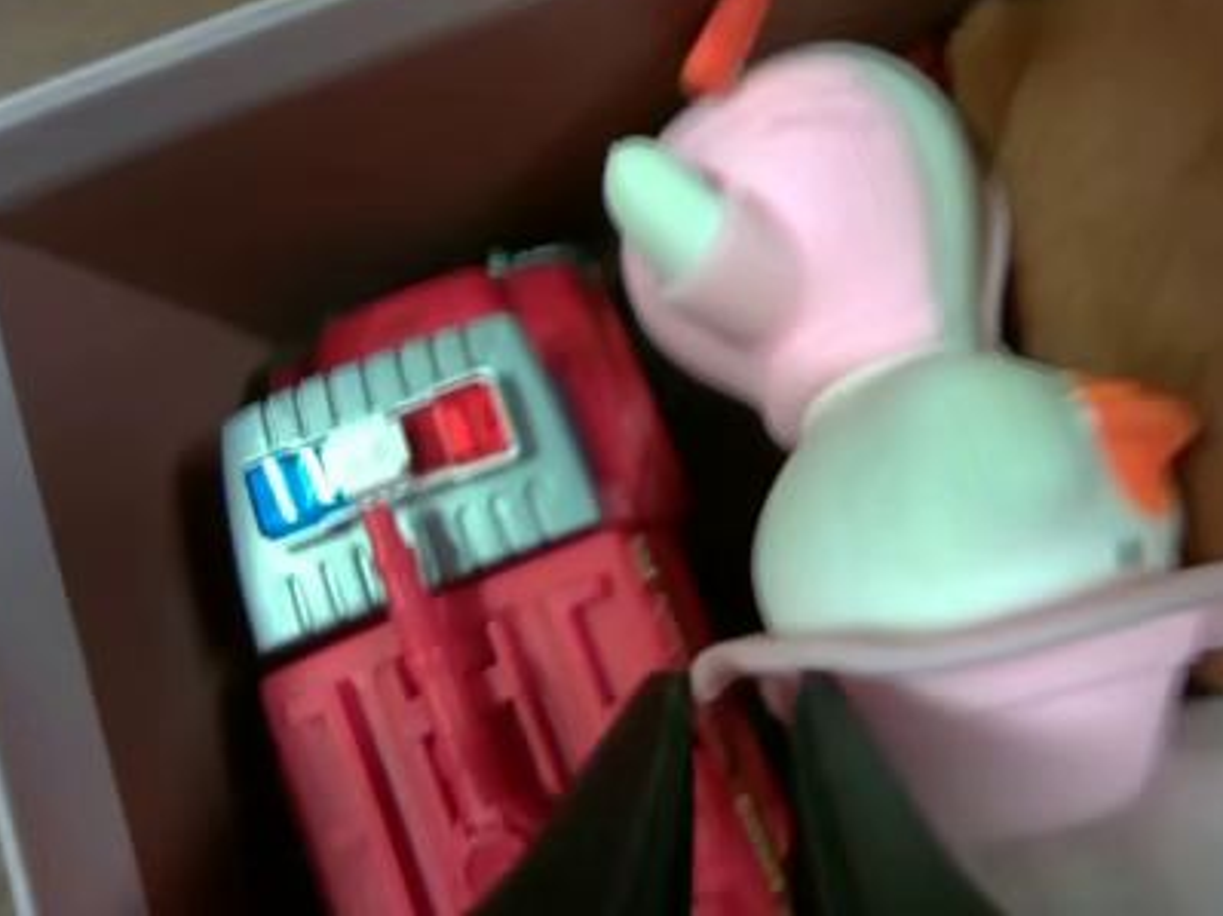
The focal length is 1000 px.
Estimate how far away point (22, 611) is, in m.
0.096
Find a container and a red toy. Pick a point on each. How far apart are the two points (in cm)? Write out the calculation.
Container: at (118, 231), depth ≈ 11.8 cm
Red toy: at (445, 712), depth ≈ 10.6 cm
Difference in the image plane ≈ 6.8 cm
Depth difference = 11.8 - 10.6 = 1.2 cm
Distance = √(difference in the image plane² + depth difference²) = √(6.8² + 1.2²) = 6.9 cm
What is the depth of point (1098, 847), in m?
0.111
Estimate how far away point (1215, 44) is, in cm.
11.0
